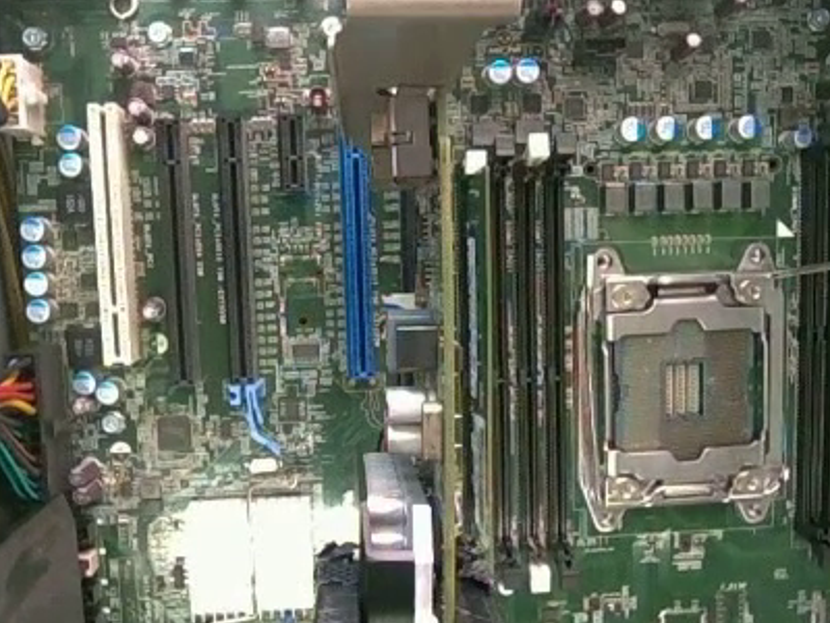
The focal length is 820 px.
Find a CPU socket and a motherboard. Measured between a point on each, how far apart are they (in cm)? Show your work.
CPU socket: at (679, 349), depth: about 29.1 cm
Motherboard: at (665, 146), depth: about 28.5 cm
Gap across the image: about 7.2 cm
Depth gap = 29.1 - 28.5 = 0.6 cm
Distance = sqrt(gap across the image^2 + depth gap^2) = sqrt(7.2^2 + 0.6^2) = 7.2 cm
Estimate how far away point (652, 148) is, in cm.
28.5
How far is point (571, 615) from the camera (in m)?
0.302
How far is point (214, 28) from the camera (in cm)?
27.6
